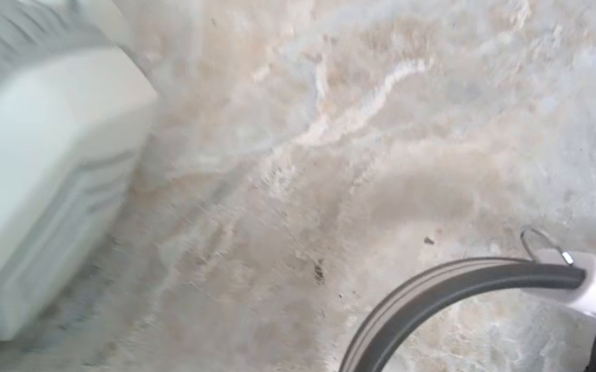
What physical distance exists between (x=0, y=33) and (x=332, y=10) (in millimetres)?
186

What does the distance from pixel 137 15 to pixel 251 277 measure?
0.459 ft

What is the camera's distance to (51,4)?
16.4cm

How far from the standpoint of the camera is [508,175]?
0.847 feet

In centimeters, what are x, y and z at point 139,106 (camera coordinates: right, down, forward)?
(-5.0, -2.2, 15.3)

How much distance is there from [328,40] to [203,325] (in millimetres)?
157

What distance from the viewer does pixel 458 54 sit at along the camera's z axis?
282 millimetres

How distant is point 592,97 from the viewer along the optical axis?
28.9 cm

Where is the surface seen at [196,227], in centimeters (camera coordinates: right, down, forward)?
(-4.7, 1.9, 21.8)

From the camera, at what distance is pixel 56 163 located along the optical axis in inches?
4.79

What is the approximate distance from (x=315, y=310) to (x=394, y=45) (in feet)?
0.48

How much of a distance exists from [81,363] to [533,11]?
1.007ft

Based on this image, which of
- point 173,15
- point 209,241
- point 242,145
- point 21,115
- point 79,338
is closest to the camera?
point 21,115

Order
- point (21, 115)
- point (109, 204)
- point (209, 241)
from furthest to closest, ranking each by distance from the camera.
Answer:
point (209, 241)
point (109, 204)
point (21, 115)

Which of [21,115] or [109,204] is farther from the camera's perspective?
[109,204]

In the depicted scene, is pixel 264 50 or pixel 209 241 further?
pixel 264 50

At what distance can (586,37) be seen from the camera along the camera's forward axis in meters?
0.30

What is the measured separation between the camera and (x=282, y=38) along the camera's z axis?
0.27 m

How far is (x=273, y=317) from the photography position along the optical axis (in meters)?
0.21

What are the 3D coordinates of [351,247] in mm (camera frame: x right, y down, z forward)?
(25, 29, 227)

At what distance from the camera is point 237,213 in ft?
0.73

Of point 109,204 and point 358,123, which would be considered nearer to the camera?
point 109,204
